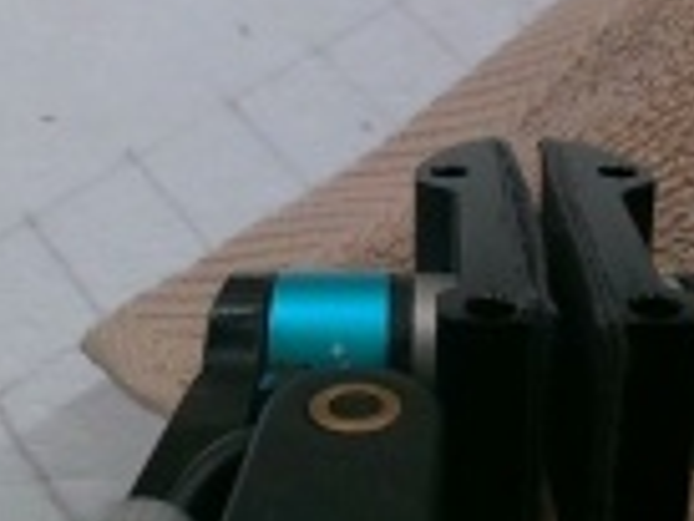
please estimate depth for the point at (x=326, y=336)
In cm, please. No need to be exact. 9 cm
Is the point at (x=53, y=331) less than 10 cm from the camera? no
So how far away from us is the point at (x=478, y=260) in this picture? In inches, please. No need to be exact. 4 in
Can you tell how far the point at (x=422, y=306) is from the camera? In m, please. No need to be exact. 0.09 m
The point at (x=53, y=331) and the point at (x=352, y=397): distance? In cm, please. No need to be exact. 10 cm
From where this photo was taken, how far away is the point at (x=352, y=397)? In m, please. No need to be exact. 0.08 m
